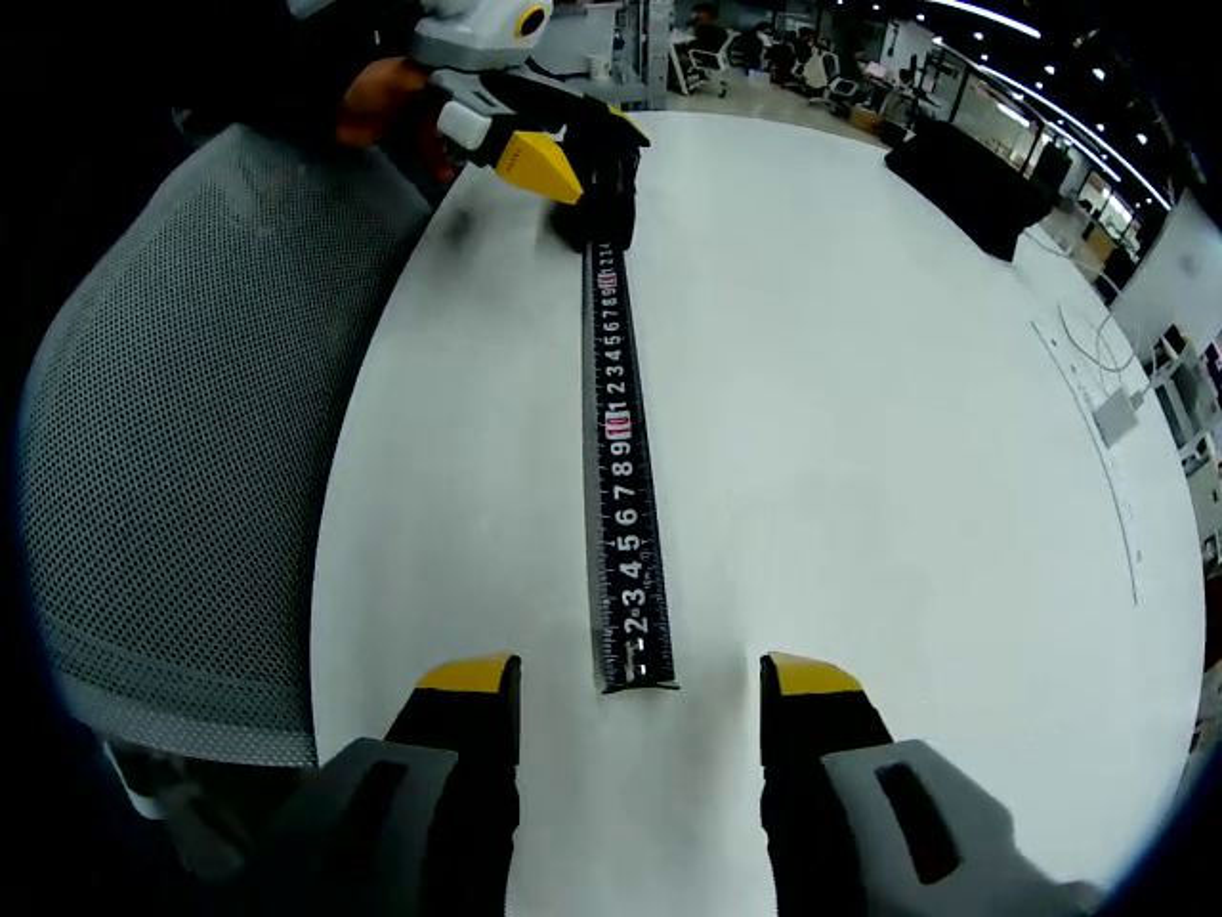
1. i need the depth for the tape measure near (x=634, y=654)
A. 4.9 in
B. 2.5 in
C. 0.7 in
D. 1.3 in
A
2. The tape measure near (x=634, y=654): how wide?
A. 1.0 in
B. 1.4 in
A
